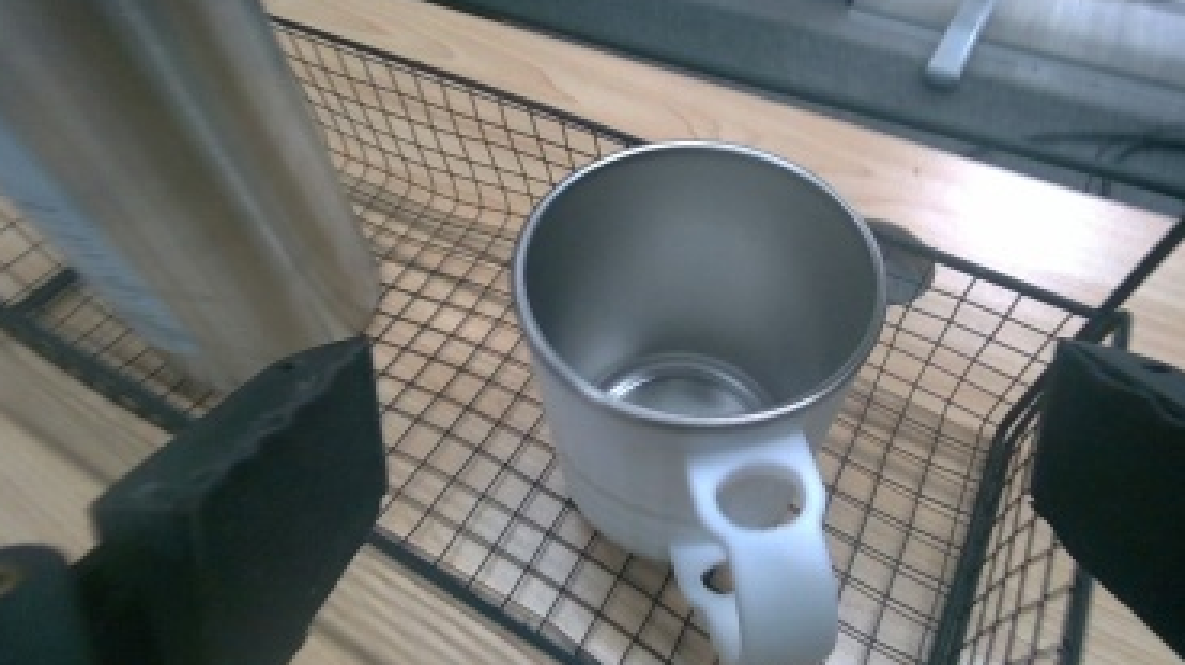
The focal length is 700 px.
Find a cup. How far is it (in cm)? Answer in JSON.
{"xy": [698, 287], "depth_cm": 23.1}
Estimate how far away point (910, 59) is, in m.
1.503
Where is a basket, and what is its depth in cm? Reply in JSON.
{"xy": [965, 589], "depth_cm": 21.7}
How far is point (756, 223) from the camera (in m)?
0.205
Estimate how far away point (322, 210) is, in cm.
24.2
